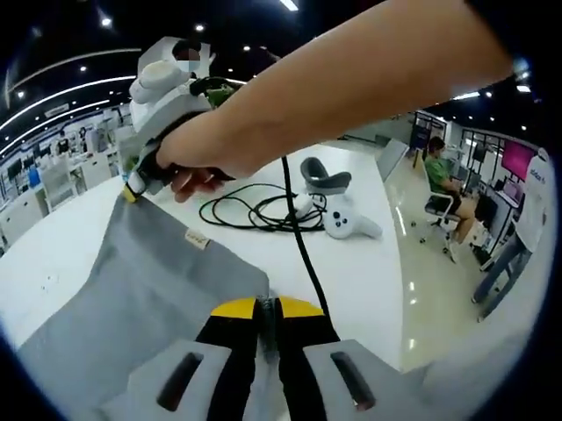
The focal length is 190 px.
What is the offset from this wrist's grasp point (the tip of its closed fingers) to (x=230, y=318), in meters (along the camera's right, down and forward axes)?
(-0.020, 0.003, -0.042)

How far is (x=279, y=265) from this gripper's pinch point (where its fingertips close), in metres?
0.182

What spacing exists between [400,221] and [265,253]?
2.363m

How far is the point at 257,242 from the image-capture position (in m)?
0.352

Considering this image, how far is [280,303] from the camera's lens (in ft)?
0.328

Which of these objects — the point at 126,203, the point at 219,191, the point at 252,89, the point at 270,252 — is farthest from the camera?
the point at 219,191

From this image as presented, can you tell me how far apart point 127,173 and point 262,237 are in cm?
67.8

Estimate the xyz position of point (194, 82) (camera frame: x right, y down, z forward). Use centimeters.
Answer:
(-7.9, -12.9, 13.7)

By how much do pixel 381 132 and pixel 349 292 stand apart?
6.509m

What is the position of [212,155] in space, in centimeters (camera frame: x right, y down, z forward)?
(-4.3, -4.1, 12.0)

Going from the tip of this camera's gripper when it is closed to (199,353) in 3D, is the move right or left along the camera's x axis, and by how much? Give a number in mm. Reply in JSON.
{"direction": "left", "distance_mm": 26}

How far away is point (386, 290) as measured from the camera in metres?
0.246

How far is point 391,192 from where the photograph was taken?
2.763 m

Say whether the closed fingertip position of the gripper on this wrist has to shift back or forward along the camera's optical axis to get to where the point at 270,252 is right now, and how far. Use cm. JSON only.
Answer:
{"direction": "forward", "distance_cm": 20.5}

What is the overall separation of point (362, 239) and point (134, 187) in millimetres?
408

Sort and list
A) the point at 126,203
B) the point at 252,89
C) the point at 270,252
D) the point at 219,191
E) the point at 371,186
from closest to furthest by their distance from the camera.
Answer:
1. the point at 252,89
2. the point at 126,203
3. the point at 270,252
4. the point at 219,191
5. the point at 371,186

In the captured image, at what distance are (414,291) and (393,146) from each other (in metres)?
1.174

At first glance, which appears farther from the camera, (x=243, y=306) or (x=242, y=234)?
(x=242, y=234)

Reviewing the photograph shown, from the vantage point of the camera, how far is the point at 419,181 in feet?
11.196

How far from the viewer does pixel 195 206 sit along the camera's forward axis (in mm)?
462

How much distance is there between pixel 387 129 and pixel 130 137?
6717mm

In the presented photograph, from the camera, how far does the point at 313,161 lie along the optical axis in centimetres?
59.9

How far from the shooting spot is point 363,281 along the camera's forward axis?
0.882 feet

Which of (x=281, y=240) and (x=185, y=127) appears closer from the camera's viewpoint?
(x=185, y=127)

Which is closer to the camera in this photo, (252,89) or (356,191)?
(252,89)

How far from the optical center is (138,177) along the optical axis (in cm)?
16.3

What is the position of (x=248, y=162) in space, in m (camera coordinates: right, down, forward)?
(-0.018, -0.034, 0.120)
